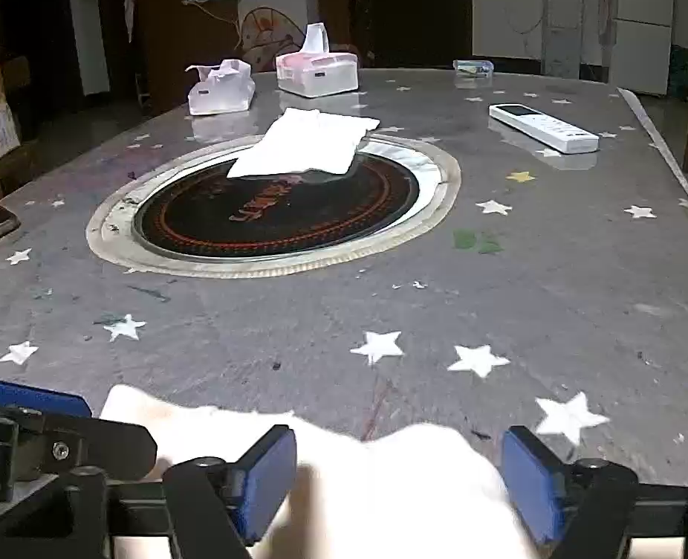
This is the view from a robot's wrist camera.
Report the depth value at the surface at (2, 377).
about 26.0 centimeters
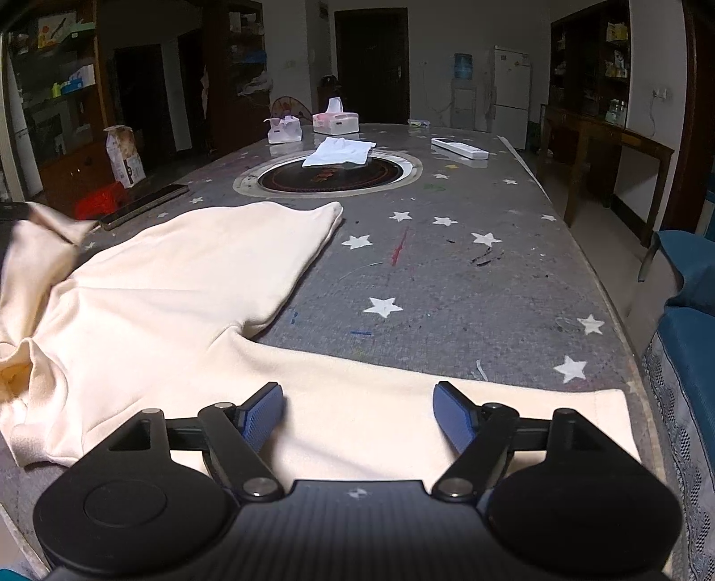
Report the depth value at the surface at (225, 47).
about 260.1 centimeters
